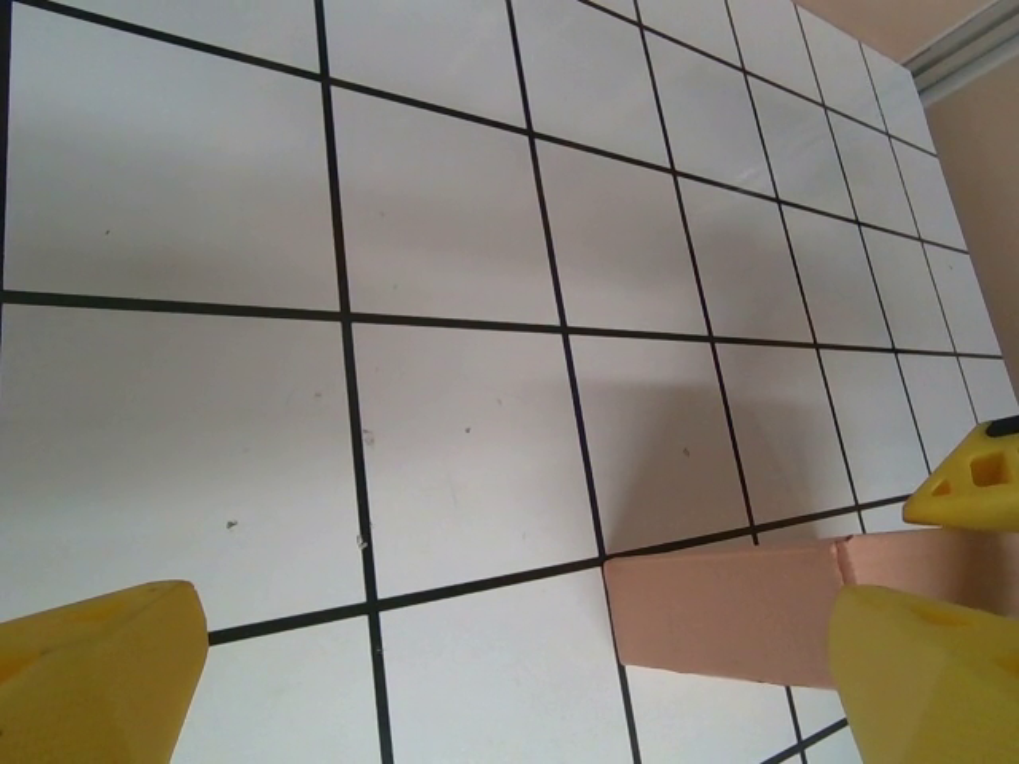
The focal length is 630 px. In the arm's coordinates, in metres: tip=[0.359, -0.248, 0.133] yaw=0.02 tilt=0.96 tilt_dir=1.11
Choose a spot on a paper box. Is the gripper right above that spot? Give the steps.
Paper box: at (737, 613)
Going straight down, the gripper lands at: (288, 613)
Error right in the picture ≈ 0.128 m
Error up in the picture ≈ 0.000 m
Picture right, in the arm's axes = (cos(yaw), sin(yaw)) = (cos(0.02), sin(0.02)) = (1.000, 0.020)
Picture up, in the arm's axes = (-sin(yaw), cos(yaw)) = (-0.020, 1.000)
Move = error right × picture right + error up × picture up = 0.128 × (1.000, 0.020) + 0.000 × (-0.020, 1.000) = (0.128, 0.003) m
New position = tip + move = (0.359, -0.248) + (0.128, 0.003) = (0.487, -0.245) m
Length of the move = √(0.128² + 0.003²) = 0.128 m
Lined up (within 0.02 m)? 0.128 ≥ 0.02, so no
